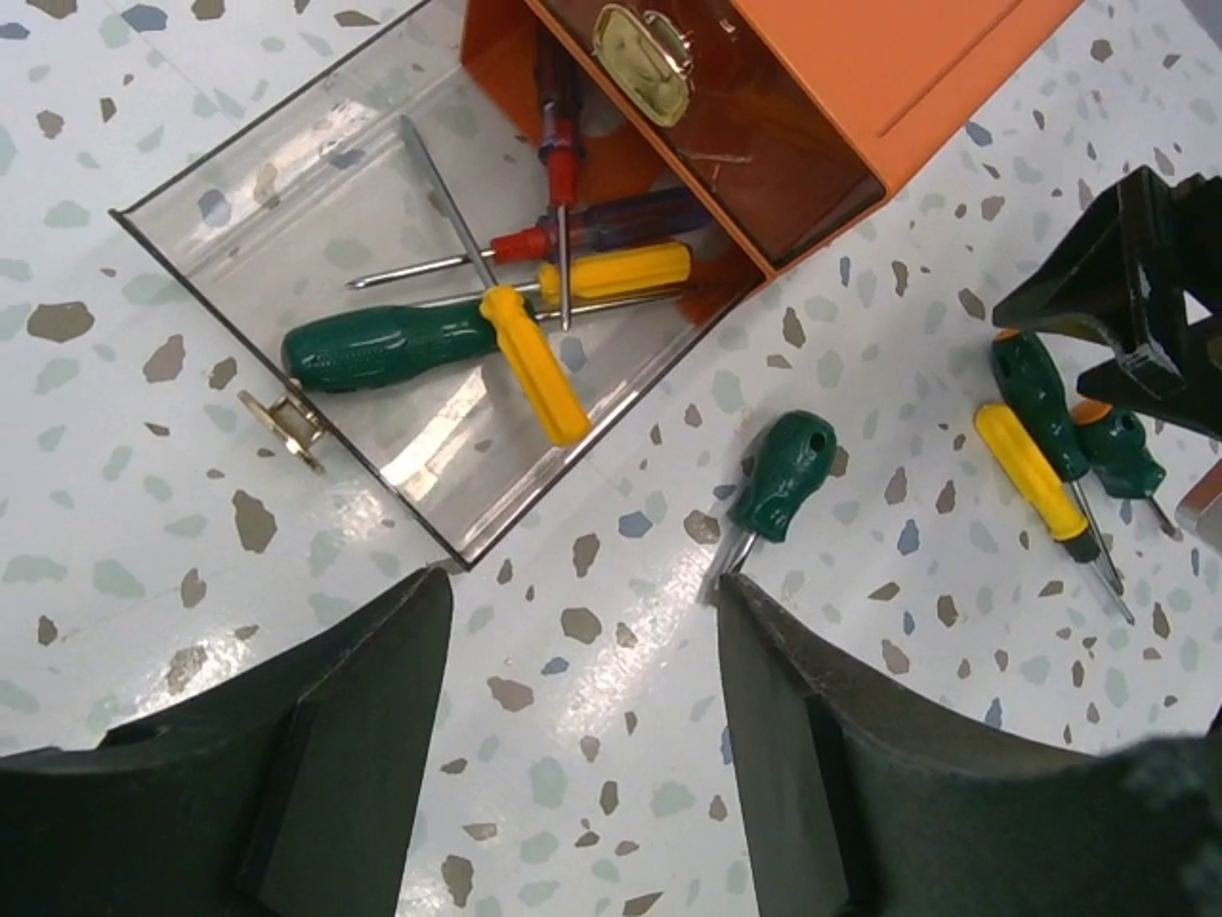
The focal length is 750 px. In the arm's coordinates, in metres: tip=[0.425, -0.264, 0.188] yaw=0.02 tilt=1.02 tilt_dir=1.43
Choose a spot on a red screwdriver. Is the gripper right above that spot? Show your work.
Red screwdriver: pixel (558, 81)
Where the gripper would land: (489, 583)
Offset right in the picture: about 0.018 m
Offset up in the picture: about 0.213 m
Picture right, in the arm's axes = (cos(yaw), sin(yaw)) = (cos(0.02), sin(0.02)) = (1.000, 0.020)
Picture up, in the arm's axes = (-sin(yaw), cos(yaw)) = (-0.020, 1.000)
Move = offset right * picture right + offset up * picture up = 0.018 * (1.000, 0.020) + 0.213 * (-0.020, 1.000) = (0.014, 0.213) m
Target = tip + move = (0.425, -0.264) + (0.014, 0.213) = (0.439, -0.051) m
Length of the move = sqrt(0.014^2 + 0.213^2) = 0.213 m
Lined up (within 0.02 m)? 0.213 >= 0.02, so no
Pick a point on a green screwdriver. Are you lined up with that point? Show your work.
Green screwdriver: pixel (1110, 430)
Where the gripper would land: (489, 583)
Offset right in the picture: about 0.315 m
Offset up in the picture: about 0.079 m
Picture right, in the arm's axes = (cos(yaw), sin(yaw)) = (cos(0.02), sin(0.02)) = (1.000, 0.020)
Picture up, in the arm's axes = (-sin(yaw), cos(yaw)) = (-0.020, 1.000)
Move = offset right * picture right + offset up * picture up = 0.315 * (1.000, 0.020) + 0.079 * (-0.020, 1.000) = (0.313, 0.085) m
Target = tip + move = (0.425, -0.264) + (0.313, 0.085) = (0.738, -0.179) m
Length of the move = sqrt(0.313^2 + 0.085^2) = 0.324 m
Lined up (within 0.02 m)? 0.324 >= 0.02, so no
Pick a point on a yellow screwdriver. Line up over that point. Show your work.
Yellow screwdriver: pixel (999, 425)
Where the gripper would land: (489, 583)
Offset right in the picture: about 0.259 m
Offset up in the picture: about 0.081 m
Picture right, in the arm's axes = (cos(yaw), sin(yaw)) = (cos(0.02), sin(0.02)) = (1.000, 0.020)
Picture up, in the arm's axes = (-sin(yaw), cos(yaw)) = (-0.020, 1.000)
Move = offset right * picture right + offset up * picture up = 0.259 * (1.000, 0.020) + 0.081 * (-0.020, 1.000) = (0.257, 0.086) m
Target = tip + move = (0.425, -0.264) + (0.257, 0.086) = (0.682, -0.178) m
Length of the move = sqrt(0.257^2 + 0.086^2) = 0.271 m
Lined up to begin with (within 0.02 m)? 0.271 >= 0.02, so no
